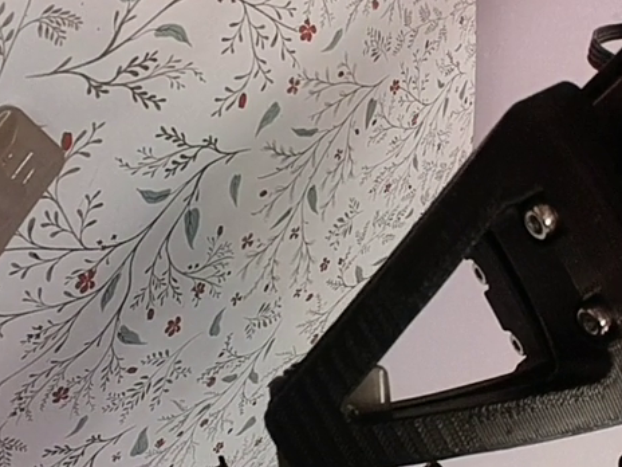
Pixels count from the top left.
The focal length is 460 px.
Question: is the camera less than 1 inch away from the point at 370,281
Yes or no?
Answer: No

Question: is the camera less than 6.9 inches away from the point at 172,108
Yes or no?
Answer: No

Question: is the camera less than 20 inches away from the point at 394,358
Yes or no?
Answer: No

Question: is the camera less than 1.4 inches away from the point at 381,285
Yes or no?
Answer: No

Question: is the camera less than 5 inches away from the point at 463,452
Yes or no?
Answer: Yes

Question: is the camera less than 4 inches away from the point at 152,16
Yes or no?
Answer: No

